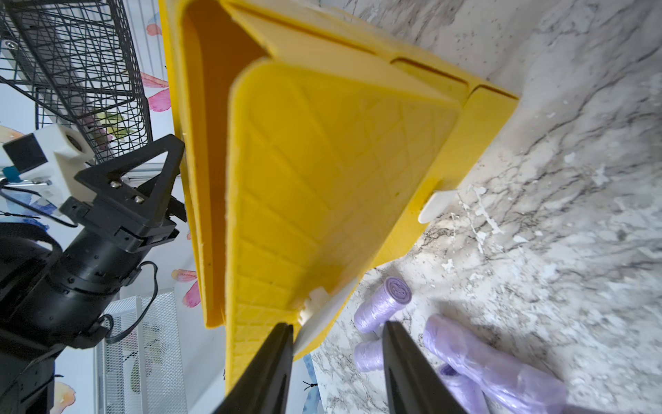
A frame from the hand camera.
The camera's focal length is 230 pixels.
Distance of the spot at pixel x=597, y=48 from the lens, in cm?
About 14.7 cm

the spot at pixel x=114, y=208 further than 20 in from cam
No

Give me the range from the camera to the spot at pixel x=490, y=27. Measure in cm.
About 19.4 cm

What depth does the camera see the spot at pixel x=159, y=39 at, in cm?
About 37.6 cm

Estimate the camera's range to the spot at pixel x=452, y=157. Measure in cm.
About 17.8 cm

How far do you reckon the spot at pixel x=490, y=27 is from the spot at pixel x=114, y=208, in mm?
About 345 mm

